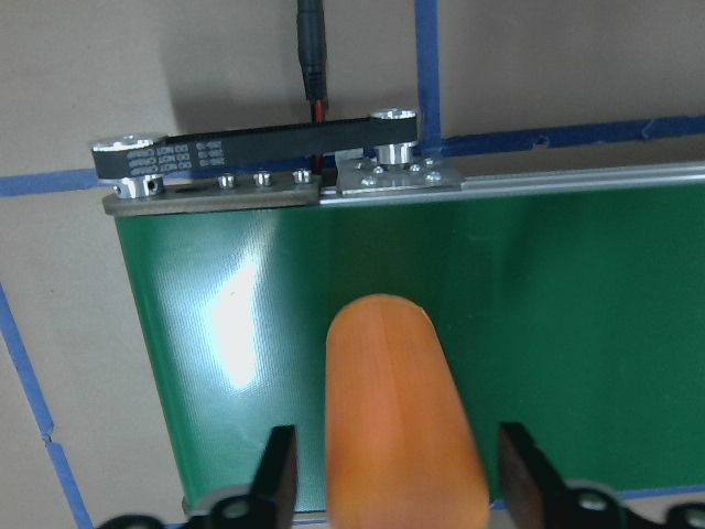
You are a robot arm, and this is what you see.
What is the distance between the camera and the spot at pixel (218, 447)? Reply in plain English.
Roughly 8.9 inches.
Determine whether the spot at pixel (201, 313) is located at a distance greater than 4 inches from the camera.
Yep.
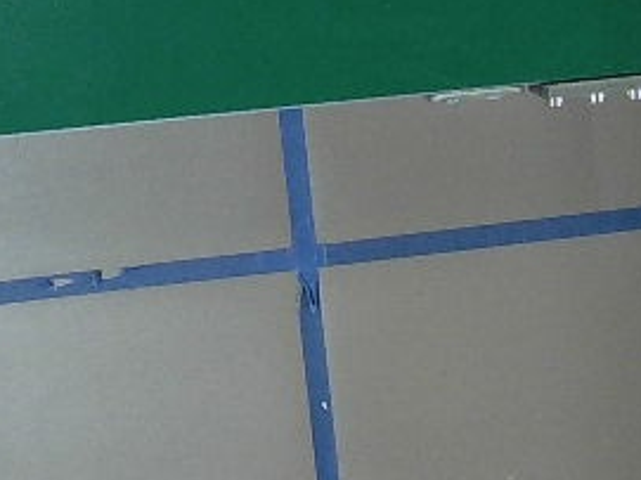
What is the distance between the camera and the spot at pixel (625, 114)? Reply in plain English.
Roughly 18.1 inches.
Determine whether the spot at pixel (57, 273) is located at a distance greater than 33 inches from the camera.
Nope.
